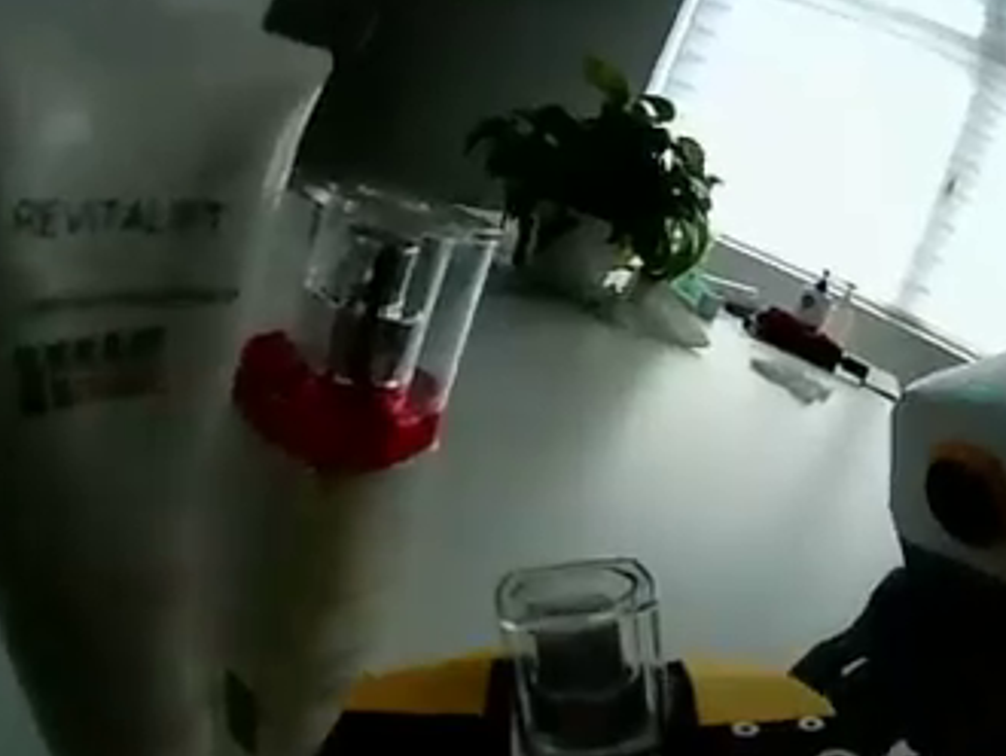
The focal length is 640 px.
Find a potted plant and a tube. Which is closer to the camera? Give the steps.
Potted plant: at (605, 196), depth ≈ 89.1 cm
Tube: at (117, 129), depth ≈ 5.7 cm
Compare the depths: 5.7 < 89.1
Closer: tube
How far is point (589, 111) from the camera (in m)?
2.434
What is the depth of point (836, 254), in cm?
226.4
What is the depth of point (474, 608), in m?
0.257
